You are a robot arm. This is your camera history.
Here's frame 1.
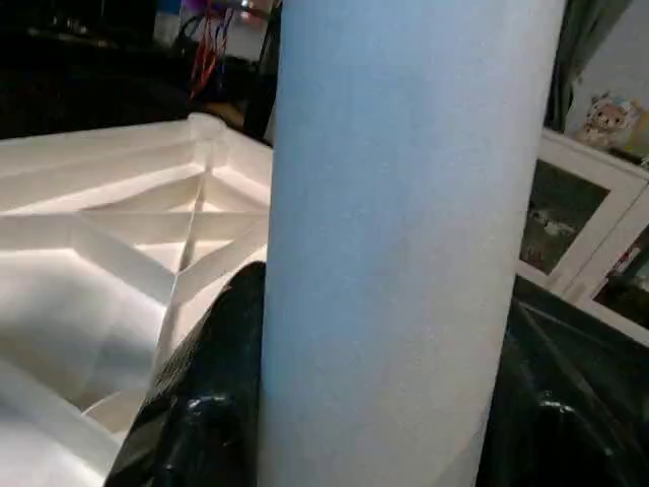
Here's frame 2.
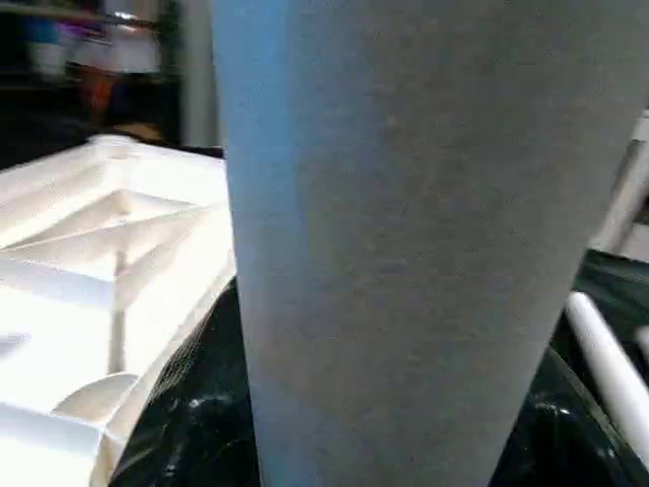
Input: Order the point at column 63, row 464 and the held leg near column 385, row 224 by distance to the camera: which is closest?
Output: the held leg near column 385, row 224
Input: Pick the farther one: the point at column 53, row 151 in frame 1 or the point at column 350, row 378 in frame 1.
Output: the point at column 53, row 151 in frame 1
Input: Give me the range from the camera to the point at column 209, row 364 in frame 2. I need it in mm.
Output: 61mm
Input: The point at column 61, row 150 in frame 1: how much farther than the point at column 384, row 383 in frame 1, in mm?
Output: 321mm
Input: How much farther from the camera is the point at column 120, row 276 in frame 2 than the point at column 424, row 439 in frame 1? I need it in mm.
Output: 283mm
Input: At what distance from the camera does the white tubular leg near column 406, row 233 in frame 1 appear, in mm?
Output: 65mm
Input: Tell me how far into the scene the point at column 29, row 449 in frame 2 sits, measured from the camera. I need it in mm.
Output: 200mm
